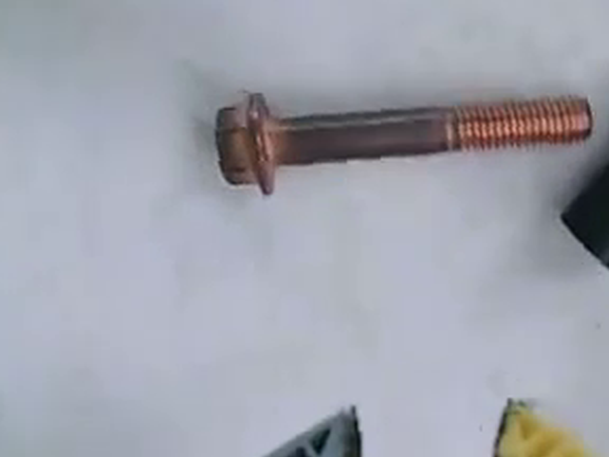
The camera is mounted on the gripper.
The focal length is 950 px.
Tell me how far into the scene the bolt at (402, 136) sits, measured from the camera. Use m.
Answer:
Depth: 0.198 metres.
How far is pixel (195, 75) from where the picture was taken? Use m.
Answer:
Looks like 0.210 metres.
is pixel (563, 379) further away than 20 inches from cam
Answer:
no
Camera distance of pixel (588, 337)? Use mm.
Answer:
212 millimetres, roughly.
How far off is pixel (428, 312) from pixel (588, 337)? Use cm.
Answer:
Somewhere around 3.7 centimetres.
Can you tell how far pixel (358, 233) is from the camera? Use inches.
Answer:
Close to 8.4 inches.
